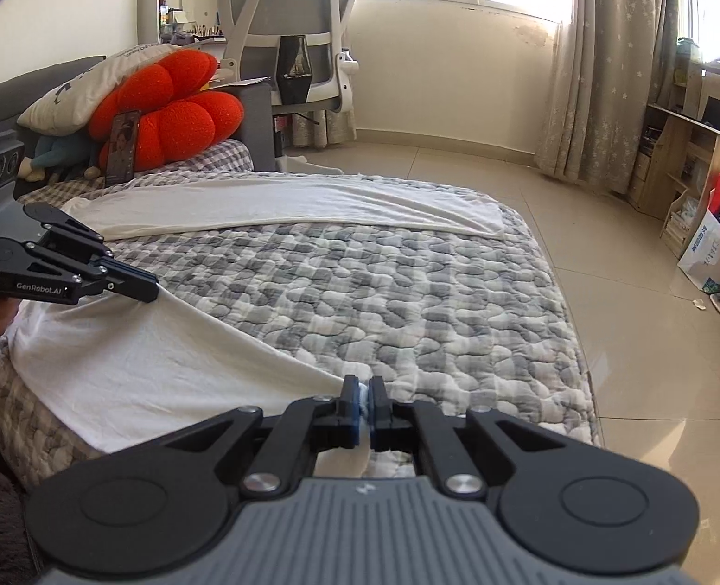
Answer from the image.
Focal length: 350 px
point <337, 64> camera distance	1089 mm
deeper object, point <561, 102> vs point <227, 196>	point <561, 102>
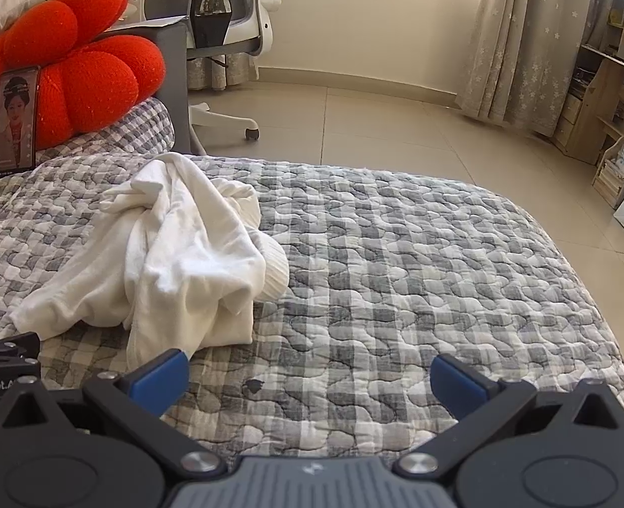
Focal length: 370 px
point <562, 415> camera distance	60 mm
deeper object, point <199, 310> vs point <492, 9>	point <492, 9>
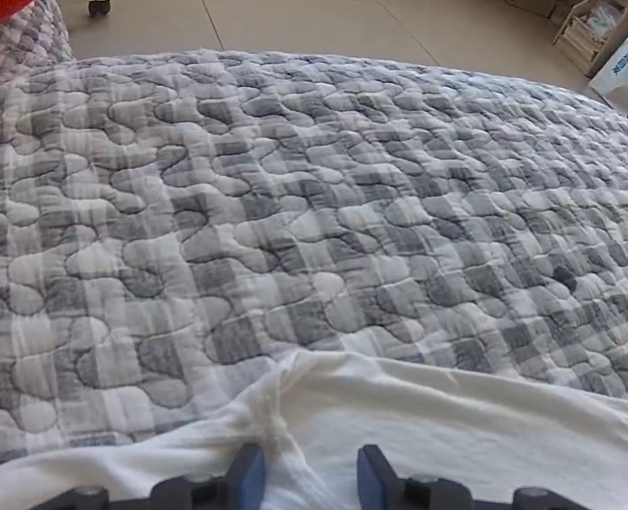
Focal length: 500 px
point <393, 235> camera distance	242 mm
deeper object, point <626, 240> vs point <445, 250>	point <626, 240>
